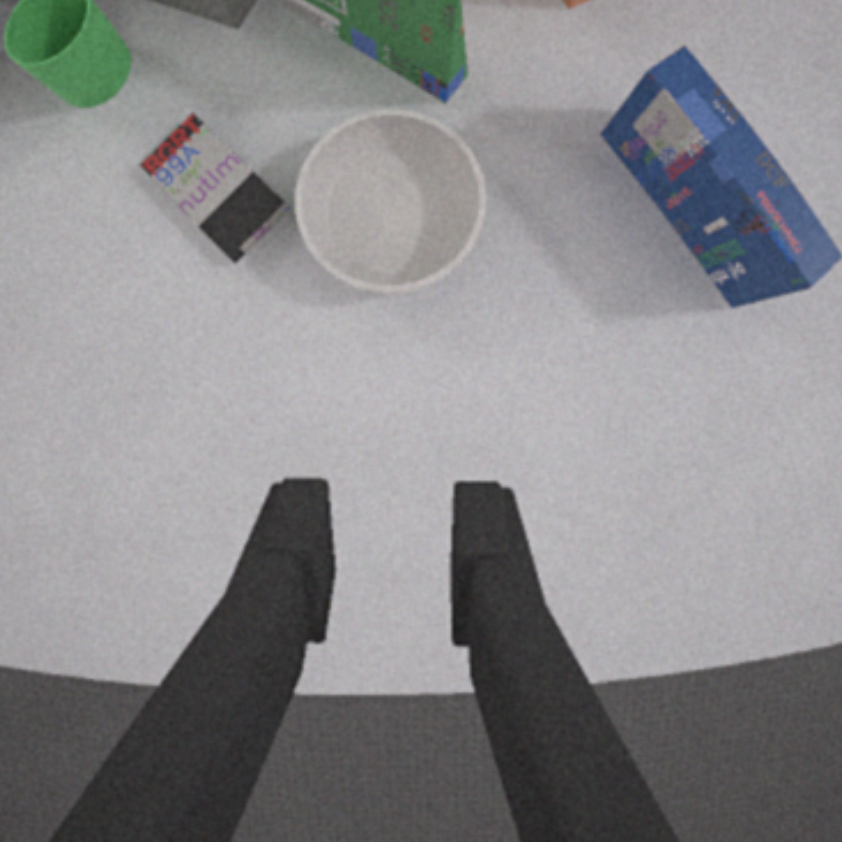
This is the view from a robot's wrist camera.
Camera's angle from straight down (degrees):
3
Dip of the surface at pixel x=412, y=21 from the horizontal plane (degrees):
90
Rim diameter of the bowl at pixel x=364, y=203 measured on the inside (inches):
3
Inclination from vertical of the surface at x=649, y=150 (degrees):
0
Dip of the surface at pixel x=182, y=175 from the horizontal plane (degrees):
0
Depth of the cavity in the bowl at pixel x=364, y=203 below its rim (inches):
1
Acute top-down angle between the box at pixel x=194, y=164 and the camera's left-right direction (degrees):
45
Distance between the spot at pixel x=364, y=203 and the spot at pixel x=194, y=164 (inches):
4
